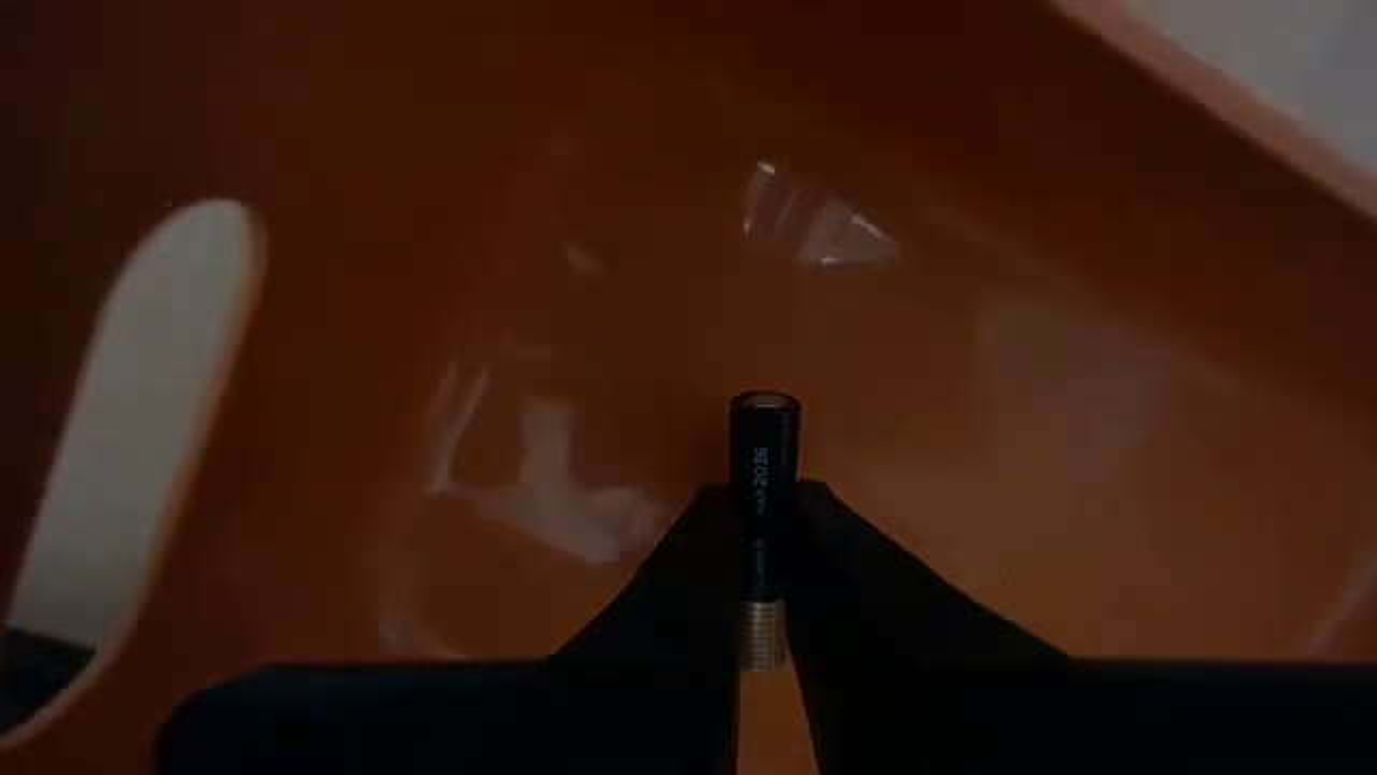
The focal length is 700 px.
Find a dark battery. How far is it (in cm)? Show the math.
Pixel: (762, 517)
Endpoints: (764, 392), (764, 672)
Size in the image = 672 - 392 = 280 px
True size ≈ 4.0 cm
Distance from the camera = focal length * true size / size in the image = 700 * 4.0 / 280 = 10.0 cm
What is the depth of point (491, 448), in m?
0.12
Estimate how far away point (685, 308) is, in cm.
11.4
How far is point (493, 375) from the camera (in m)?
0.11
